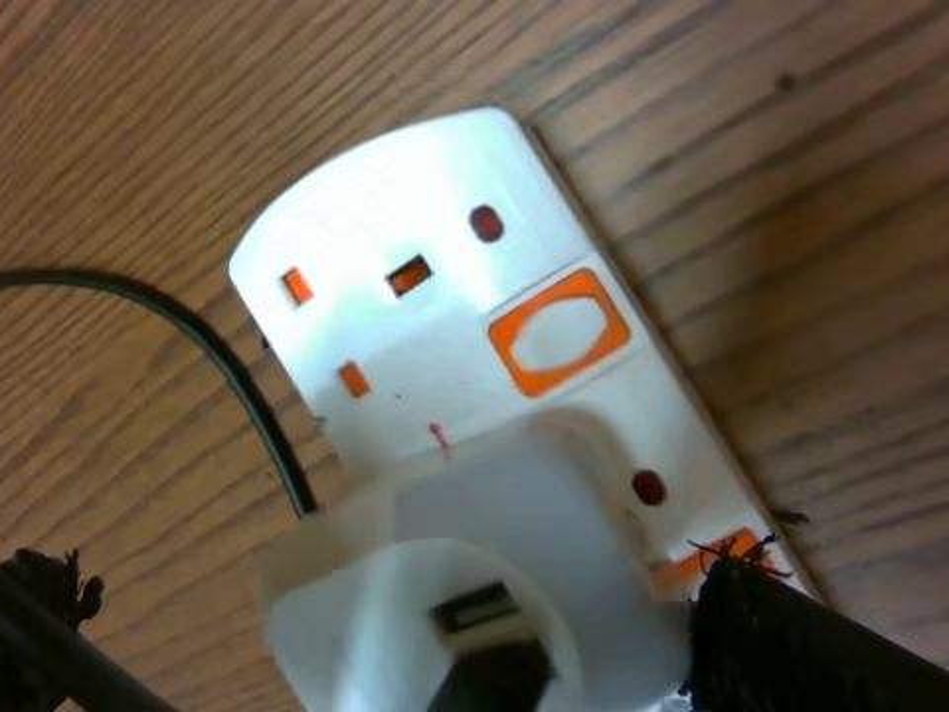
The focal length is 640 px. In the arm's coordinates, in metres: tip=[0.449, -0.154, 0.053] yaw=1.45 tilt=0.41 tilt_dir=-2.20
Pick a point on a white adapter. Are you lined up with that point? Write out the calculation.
White adapter: at (453, 574)
Spot straight below the gripper: (390, 585)
Gap right in the image ≈ 0.010 m
Gap up in the image ≈ 0.004 m
Image right, in the arm's axes = (cos(yaw), sin(yaw)) = (cos(1.45), sin(1.45)) = (0.121, 0.993)
Image up, in the arm's axes = (-sin(yaw), cos(yaw)) = (-0.993, 0.121)
Move = gap right * image right + gap up * image up = 0.010 * (0.121, 0.993) + 0.004 * (-0.993, 0.121) = (-0.003, 0.010) m
New position = tip + move = (0.449, -0.154) + (-0.003, 0.010) = (0.446, -0.144) m
Distance to move = sqrt((-0.003)^2 + 0.010^2) = 0.010 m
Lined up (within 0.02 m)? 0.010 < 0.02, so yes
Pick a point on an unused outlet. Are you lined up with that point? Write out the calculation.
Unused outlet: at (406, 277)
Spot straight below the gripper: (390, 585)
Gap right in the image ≈ -0.010 m (measured parallel to the ground, though from here the point appears right of the landing spot)
Gap up in the image ≈ 0.041 m
Image right, in the arm's axes = (cos(yaw), sin(yaw)) = (cos(1.45), sin(1.45)) = (0.121, 0.993)
Image up, in the arm's axes = (-sin(yaw), cos(yaw)) = (-0.993, 0.121)
Move = gap right * image right + gap up * image up = -0.010 * (0.121, 0.993) + 0.041 * (-0.993, 0.121) = (-0.042, -0.005) m
New position = tip + move = (0.449, -0.154) + (-0.042, -0.005) = (0.407, -0.159) m
Distance to move = sqrt((-0.042)^2 + (-0.005)^2) = 0.042 m
Lined up (within 0.02 m)? 0.042 >= 0.02, so no
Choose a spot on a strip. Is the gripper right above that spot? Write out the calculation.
Strip: at (396, 218)
Spot straight below the gripper: (390, 585)
Gap right in the image ≈ -0.012 m
Gap up in the image ≈ 0.052 m
Image right, in the arm's axes = (cos(yaw), sin(yaw)) = (cos(1.45), sin(1.45)) = (0.121, 0.993)
Image up, in the arm's axes = (-sin(yaw), cos(yaw)) = (-0.993, 0.121)
Move = gap right * image right + gap up * image up = -0.012 * (0.121, 0.993) + 0.052 * (-0.993, 0.121) = (-0.053, -0.006) m
New position = tip + move = (0.449, -0.154) + (-0.053, -0.006) = (0.396, -0.160) m
Distance to move = sqrt((-0.053)^2 + (-0.006)^2) = 0.053 m
Lined up (within 0.02 m)? 0.053 >= 0.02, so no
